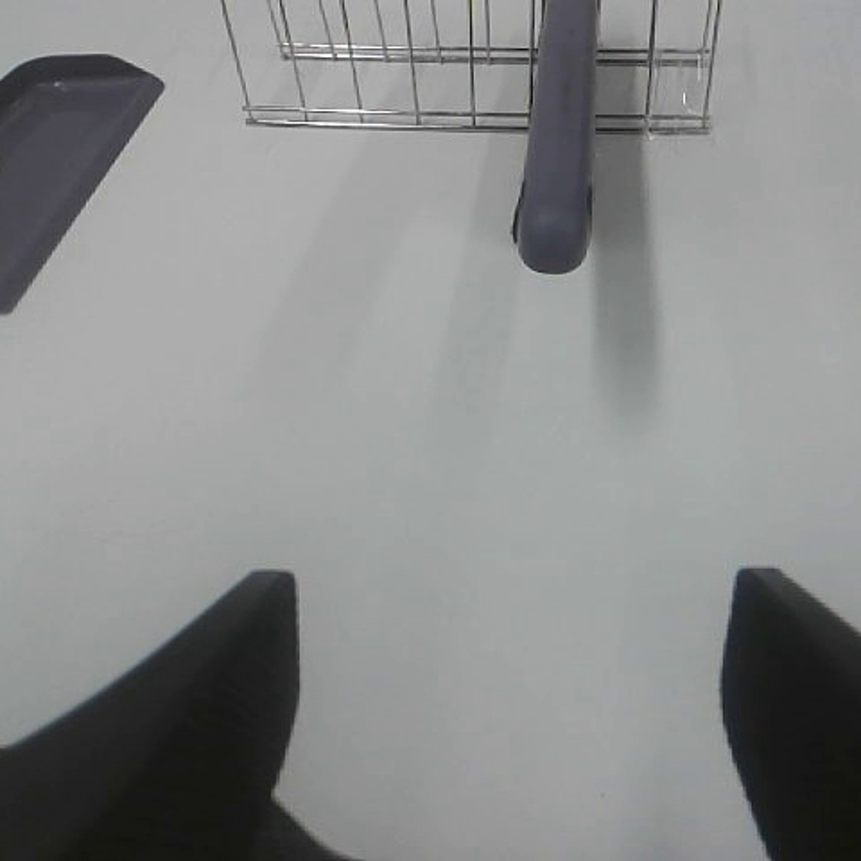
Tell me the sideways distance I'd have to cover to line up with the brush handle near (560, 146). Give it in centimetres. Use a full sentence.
The lateral move that lines the hand up with the brush handle near (560, 146) is 2.5 centimetres right.
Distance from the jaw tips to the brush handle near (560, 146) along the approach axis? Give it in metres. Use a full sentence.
The approach-axis offset between the TCP and the brush handle near (560, 146) is 0.259 metres.
